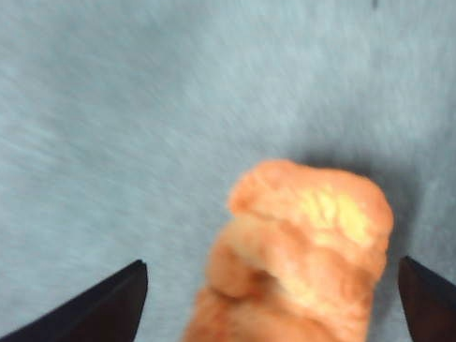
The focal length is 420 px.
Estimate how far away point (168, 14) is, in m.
0.204
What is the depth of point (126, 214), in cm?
18.4
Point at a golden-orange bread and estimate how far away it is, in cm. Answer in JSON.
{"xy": [278, 324], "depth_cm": 12.0}
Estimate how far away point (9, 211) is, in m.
0.197
